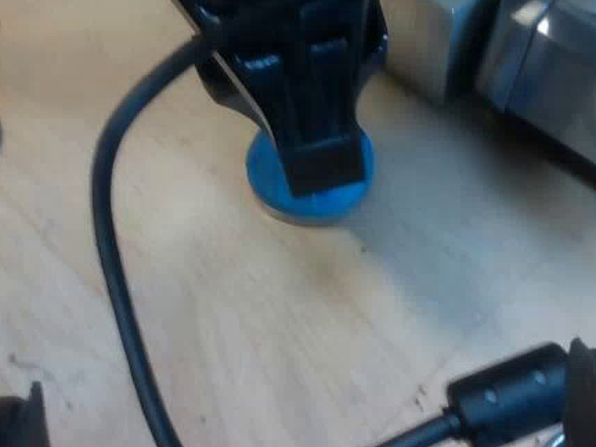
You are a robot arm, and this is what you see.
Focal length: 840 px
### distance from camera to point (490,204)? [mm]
332 mm

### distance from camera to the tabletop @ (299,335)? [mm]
301 mm

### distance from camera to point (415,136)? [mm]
354 mm

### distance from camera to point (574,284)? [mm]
308 mm

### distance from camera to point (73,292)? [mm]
316 mm

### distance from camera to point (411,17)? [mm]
334 mm

